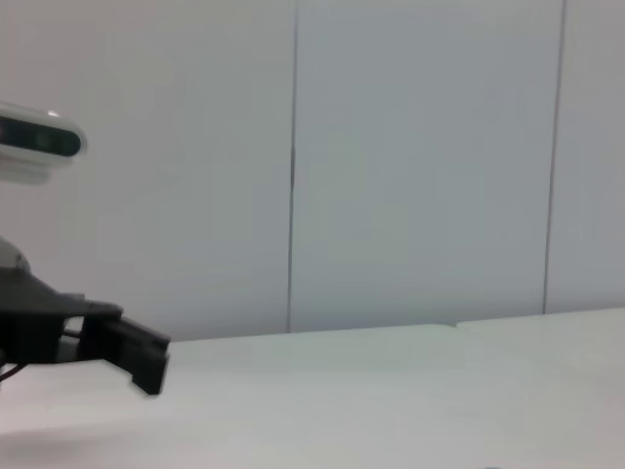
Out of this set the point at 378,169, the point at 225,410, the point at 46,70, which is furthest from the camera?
the point at 378,169

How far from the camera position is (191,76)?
2.978 ft

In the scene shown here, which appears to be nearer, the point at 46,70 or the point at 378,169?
the point at 46,70

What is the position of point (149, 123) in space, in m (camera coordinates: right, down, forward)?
(-0.197, -0.135, 0.896)

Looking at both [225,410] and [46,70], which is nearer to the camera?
[225,410]

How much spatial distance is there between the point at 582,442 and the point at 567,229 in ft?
1.975

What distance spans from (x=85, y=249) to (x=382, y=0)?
500 millimetres

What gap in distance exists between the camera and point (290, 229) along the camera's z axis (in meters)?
0.971

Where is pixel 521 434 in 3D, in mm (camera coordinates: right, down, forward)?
(165, 158, 580)

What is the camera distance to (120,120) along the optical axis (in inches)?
34.78

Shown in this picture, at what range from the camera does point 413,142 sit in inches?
40.12

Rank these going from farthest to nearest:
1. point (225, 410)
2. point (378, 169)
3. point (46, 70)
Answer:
point (378, 169) → point (46, 70) → point (225, 410)

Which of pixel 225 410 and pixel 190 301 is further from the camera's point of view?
pixel 190 301

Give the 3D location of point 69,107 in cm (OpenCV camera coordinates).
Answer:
(-27.9, -14.7, 86.0)

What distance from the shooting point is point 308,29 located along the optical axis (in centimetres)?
95.2

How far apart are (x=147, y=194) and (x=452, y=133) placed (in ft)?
1.417

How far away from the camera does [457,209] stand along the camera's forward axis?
3.450ft

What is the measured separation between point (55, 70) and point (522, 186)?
0.657m

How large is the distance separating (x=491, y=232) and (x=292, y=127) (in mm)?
339

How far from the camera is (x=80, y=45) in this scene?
857 millimetres

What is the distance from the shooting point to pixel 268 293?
96.8cm

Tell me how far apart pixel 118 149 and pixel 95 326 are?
0.472 meters

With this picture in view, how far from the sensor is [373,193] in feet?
3.303
